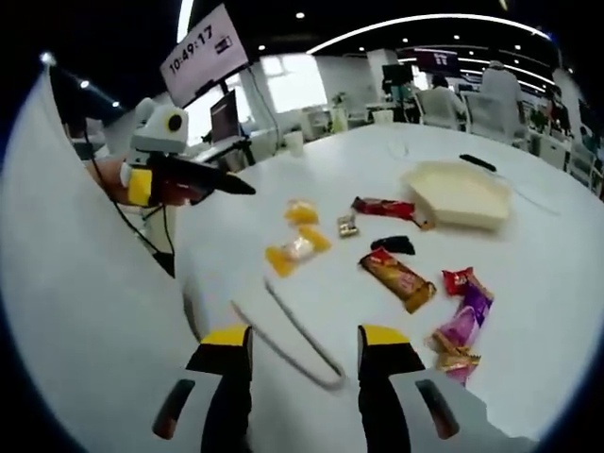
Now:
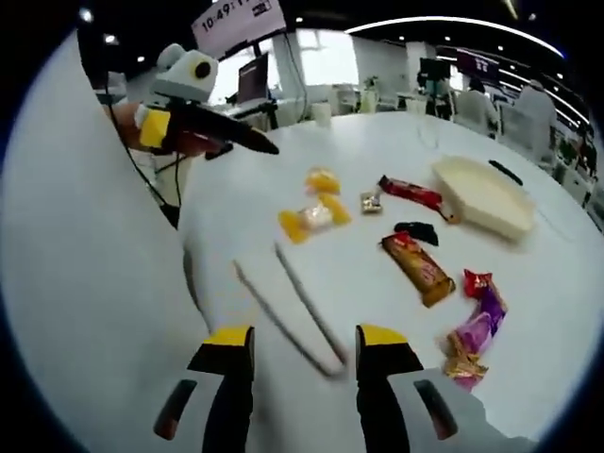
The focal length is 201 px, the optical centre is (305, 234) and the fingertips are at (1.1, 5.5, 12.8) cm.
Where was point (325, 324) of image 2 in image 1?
[319, 344]
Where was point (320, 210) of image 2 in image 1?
[301, 242]
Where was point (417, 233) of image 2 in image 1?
[393, 247]
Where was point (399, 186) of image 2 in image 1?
[372, 204]
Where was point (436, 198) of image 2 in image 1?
[409, 208]
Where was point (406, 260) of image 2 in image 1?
[384, 275]
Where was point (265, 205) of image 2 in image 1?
[252, 243]
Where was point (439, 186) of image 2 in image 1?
[411, 195]
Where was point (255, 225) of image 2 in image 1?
[245, 264]
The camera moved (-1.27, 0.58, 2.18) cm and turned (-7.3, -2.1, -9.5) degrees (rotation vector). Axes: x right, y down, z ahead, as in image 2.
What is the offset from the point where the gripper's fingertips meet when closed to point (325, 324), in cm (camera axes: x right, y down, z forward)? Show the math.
Same point in image 1: (319, 344)
Lens distortion: too large to triangulate
Depth ≈ 14.6 cm
Right of the camera ≈ 1.6 cm
Down from the camera ≈ 7.1 cm
From the fingertips = (right, down, depth) - fingertips = (1.6, 7.1, 14.6) - (1.1, 5.5, 12.8) = (0.5, 1.6, 1.8) cm
Is that point where the fingertips would close? no
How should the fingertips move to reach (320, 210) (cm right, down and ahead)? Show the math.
Same point in image 1: (301, 242)
Lens distortion: small
Without the rotation = (301, 242) rotated by (7.3, 2.1, 9.5) degrees = (309, 216)
Disparity in x = 309 - 320 = -11 px
Pixels from centre = 309 - 305 = 4 px
Depth = (focal length * move right - pixels from centre * move ahead) / disparity = (201 * (-1.27) - 4 * 2.18) / (-11) = (-255.27 - 8.72) / (-11) = -263.99 / (-11) = 24.0 cm
Right of the camera = (x - centre x) * depth / focal length = (320 - 305) * 24.0 / 201 = 1.8 cm
Down from the camera = (y - centre y) * depth / focal length = (210 - 234) * 24.0 / 201 = -2.9 cm
From the fingertips = (right, down, depth) - fingertips = (1.8, -2.9, 24.0) - (1.1, 5.5, 12.8) = (0.7, -8.4, 11.2) cm
Is that point where the fingertips would close? no
